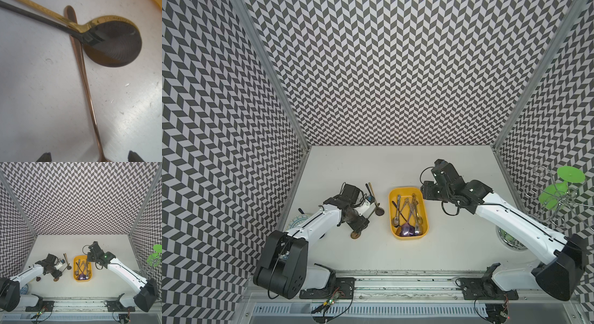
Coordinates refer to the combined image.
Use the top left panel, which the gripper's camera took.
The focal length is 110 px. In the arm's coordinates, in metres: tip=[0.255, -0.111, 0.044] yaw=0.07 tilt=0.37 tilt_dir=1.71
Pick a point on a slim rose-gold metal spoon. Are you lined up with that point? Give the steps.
Slim rose-gold metal spoon: at (89, 97)
Going straight down, the gripper lands at: (84, 137)
Gap right in the picture ≈ 0.006 m
Gap up in the picture ≈ 0.044 m
Picture right, in the arm's axes = (cos(yaw), sin(yaw)) = (cos(0.07), sin(0.07)) = (0.998, 0.070)
Picture up, in the arm's axes = (-sin(yaw), cos(yaw)) = (-0.070, 0.998)
Move = gap right × picture right + gap up × picture up = 0.006 × (0.998, 0.070) + 0.044 × (-0.070, 0.998) = (0.003, 0.044) m
New position = tip + move = (0.255, -0.111) + (0.003, 0.044) = (0.258, -0.067) m
Distance to move = √(0.003² + 0.044²) = 0.044 m
Lined up (within 0.02 m)? 0.044 ≥ 0.02, so no
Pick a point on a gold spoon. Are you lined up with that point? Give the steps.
Gold spoon: at (29, 2)
Going straight down, the gripper lands at: (84, 137)
Gap right in the picture ≈ -0.053 m
Gap up in the picture ≈ 0.134 m
Picture right, in the arm's axes = (cos(yaw), sin(yaw)) = (cos(0.07), sin(0.07)) = (0.998, 0.070)
Picture up, in the arm's axes = (-sin(yaw), cos(yaw)) = (-0.070, 0.998)
Move = gap right × picture right + gap up × picture up = -0.053 × (0.998, 0.070) + 0.134 × (-0.070, 0.998) = (-0.062, 0.130) m
New position = tip + move = (0.255, -0.111) + (-0.062, 0.130) = (0.193, 0.019) m
Distance to move = √((-0.062)² + 0.130²) = 0.144 m
Lined up (within 0.02 m)? 0.144 ≥ 0.02, so no
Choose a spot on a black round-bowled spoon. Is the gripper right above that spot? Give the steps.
Black round-bowled spoon: at (112, 44)
Going straight down, the gripper lands at: (84, 137)
Gap right in the picture ≈ 0.028 m
Gap up in the picture ≈ 0.092 m
Picture right, in the arm's axes = (cos(yaw), sin(yaw)) = (cos(0.07), sin(0.07)) = (0.998, 0.070)
Picture up, in the arm's axes = (-sin(yaw), cos(yaw)) = (-0.070, 0.998)
Move = gap right × picture right + gap up × picture up = 0.028 × (0.998, 0.070) + 0.092 × (-0.070, 0.998) = (0.022, 0.094) m
New position = tip + move = (0.255, -0.111) + (0.022, 0.094) = (0.277, -0.017) m
Distance to move = √(0.022² + 0.094²) = 0.097 m
Lined up (within 0.02 m)? 0.097 ≥ 0.02, so no
